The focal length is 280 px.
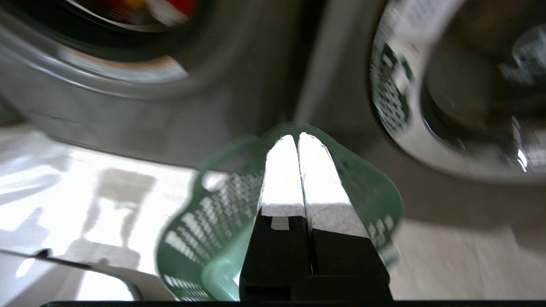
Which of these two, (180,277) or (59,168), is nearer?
(180,277)

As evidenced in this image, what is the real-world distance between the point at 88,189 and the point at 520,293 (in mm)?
1140

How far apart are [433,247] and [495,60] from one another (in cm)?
54.8

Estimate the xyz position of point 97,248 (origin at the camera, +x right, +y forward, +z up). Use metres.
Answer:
(-0.426, 0.665, -0.227)

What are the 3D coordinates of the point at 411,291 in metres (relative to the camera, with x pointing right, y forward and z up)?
(0.339, 0.676, -0.338)

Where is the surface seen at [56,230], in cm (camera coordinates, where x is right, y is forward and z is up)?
(-53.3, 67.3, -18.5)

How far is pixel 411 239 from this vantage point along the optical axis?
0.74 m

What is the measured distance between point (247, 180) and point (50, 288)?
1.688 feet

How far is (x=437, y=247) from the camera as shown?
2.418ft

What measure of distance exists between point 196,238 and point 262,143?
22.3 centimetres

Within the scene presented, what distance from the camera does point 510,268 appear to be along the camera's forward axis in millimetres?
720

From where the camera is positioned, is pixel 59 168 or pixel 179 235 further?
pixel 59 168

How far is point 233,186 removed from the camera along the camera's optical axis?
1.729ft

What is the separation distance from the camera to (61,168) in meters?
0.75

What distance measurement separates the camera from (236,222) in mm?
620

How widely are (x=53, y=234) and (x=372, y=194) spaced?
746mm

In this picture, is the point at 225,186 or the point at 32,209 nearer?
the point at 225,186

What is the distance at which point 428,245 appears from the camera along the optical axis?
736 millimetres

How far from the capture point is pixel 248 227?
669 mm

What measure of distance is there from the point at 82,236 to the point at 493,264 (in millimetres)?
1052

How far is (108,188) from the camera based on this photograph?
73.5cm
